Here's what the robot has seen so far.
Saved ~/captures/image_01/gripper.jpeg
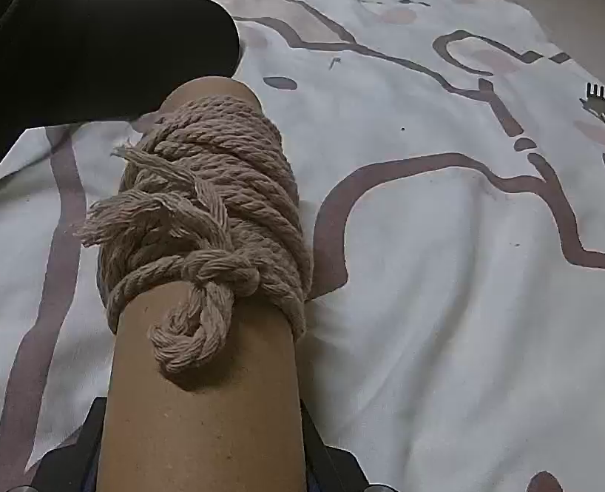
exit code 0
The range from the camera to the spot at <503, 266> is 158 millimeters.
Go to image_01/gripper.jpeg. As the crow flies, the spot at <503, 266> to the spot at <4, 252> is 188 millimeters.
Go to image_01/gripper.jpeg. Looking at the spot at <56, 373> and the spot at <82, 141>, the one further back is the spot at <82, 141>.
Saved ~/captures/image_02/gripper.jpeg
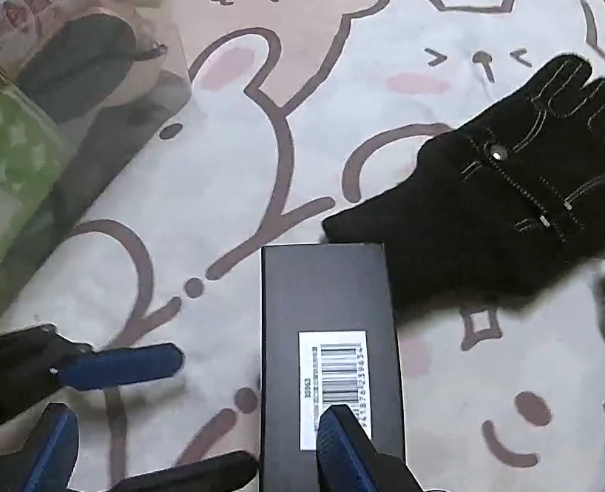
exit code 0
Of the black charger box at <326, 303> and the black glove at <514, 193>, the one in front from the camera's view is the black charger box.
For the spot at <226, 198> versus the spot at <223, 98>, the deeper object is the spot at <223, 98>.
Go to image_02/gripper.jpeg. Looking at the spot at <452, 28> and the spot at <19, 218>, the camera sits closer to the spot at <19, 218>.
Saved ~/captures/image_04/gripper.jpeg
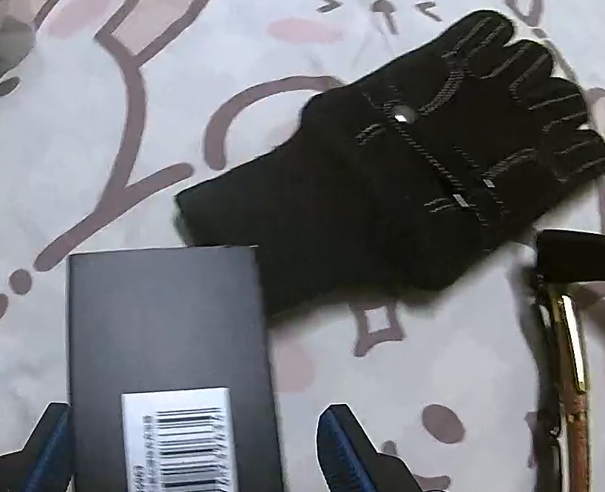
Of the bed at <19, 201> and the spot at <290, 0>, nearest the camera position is the bed at <19, 201>.
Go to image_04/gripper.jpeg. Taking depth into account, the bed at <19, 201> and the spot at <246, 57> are 158 millimeters apart.
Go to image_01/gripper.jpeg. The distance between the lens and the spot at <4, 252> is 148 millimeters.
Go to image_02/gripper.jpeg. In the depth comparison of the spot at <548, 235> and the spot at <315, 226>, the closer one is the spot at <548, 235>.
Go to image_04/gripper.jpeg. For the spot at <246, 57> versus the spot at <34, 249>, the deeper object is the spot at <246, 57>.
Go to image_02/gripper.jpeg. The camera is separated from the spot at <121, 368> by 193 millimeters.
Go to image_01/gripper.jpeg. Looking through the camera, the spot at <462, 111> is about 249 millimeters away.
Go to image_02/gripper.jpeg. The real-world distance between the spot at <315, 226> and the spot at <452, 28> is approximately 247 millimeters.
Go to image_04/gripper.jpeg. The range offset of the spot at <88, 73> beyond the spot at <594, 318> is 34 millimeters.
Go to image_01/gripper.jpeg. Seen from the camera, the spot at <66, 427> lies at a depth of 104 millimeters.
